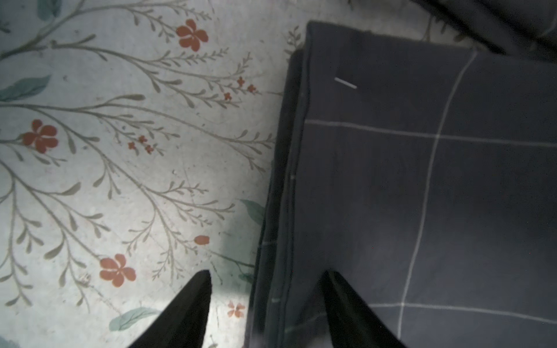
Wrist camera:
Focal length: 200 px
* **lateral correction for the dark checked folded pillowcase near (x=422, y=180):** Right by 7.3 centimeters
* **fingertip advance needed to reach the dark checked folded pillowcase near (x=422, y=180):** 2.0 centimeters
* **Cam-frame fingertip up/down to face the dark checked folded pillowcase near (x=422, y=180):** Up
